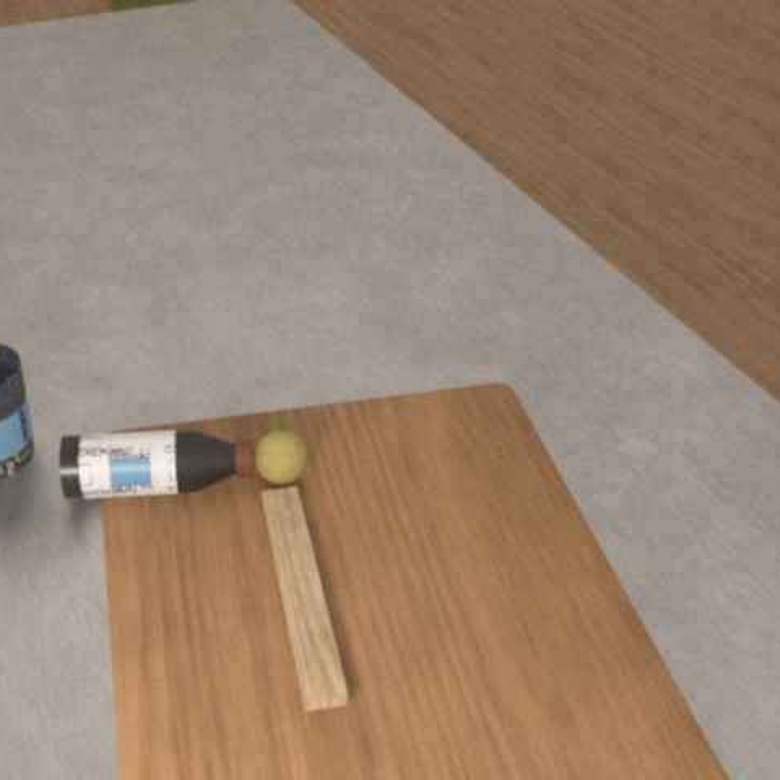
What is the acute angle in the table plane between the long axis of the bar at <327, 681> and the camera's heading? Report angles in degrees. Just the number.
14
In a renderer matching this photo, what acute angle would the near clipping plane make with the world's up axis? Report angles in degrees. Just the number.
36
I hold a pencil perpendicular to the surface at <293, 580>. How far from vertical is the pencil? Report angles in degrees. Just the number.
0
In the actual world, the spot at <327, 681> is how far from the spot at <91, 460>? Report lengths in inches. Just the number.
10.3
